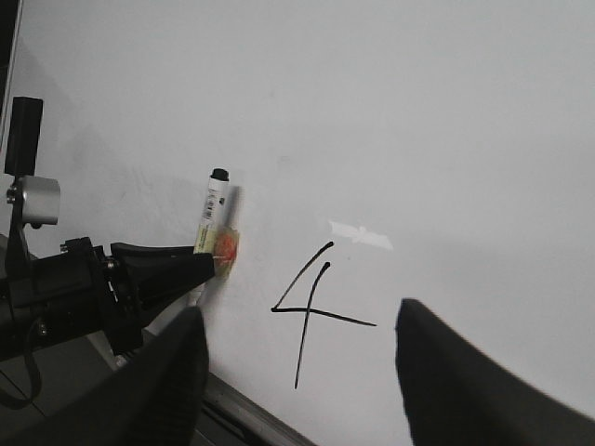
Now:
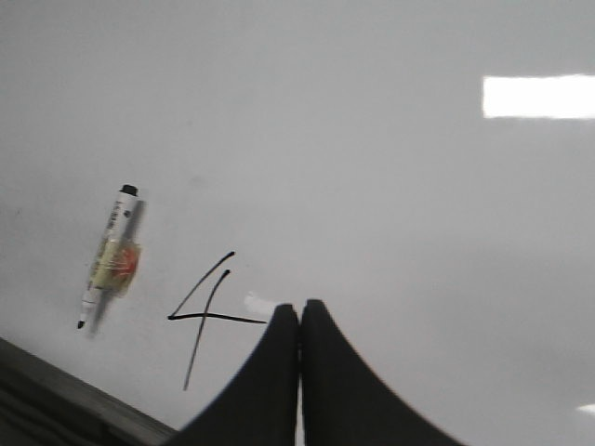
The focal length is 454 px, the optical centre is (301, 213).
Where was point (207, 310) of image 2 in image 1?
[310, 305]
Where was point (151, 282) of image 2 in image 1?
[251, 272]
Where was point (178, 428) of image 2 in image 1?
[291, 425]
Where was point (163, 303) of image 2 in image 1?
[265, 293]
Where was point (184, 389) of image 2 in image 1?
[295, 388]
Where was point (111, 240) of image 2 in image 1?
[209, 229]
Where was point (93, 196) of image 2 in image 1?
[188, 179]
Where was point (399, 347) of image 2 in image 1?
[544, 368]
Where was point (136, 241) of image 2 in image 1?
[233, 226]
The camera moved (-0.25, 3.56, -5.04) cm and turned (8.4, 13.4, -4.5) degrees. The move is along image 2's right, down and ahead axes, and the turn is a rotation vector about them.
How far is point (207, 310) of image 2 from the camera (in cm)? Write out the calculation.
In image 1: (310, 305)
Lens distortion: small
Without the rotation = (310, 305) rotated by (-8.4, -13.4, 4.5) degrees = (190, 377)
Shift in y = 377 - 310 = 67 px
Pixels from centre = 377 - 213 = 164 px
Depth = (focal length * move down - pixels from centre * move ahead) / shift = (454 * 3.56 - 164 * (-5.04)) / 67 = (1616.24 - (-826.56)) / 67 = 2442.8 / 67 = 36.5 cm
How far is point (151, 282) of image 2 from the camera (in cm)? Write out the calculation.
In image 1: (251, 272)
Lens distortion: small
Without the rotation = (251, 272) rotated by (-8.4, -13.4, 4.5) degrees = (127, 338)
Shift in y = 338 - 282 = 56 px
Pixels from centre = 338 - 213 = 125 px
Depth = (focal length * move down - pixels from centre * move ahead) / shift = (454 * 3.56 - 125 * (-5.04)) / 56 = (1616.24 - (-630)) / 56 = 2246.24 / 56 = 40.1 cm
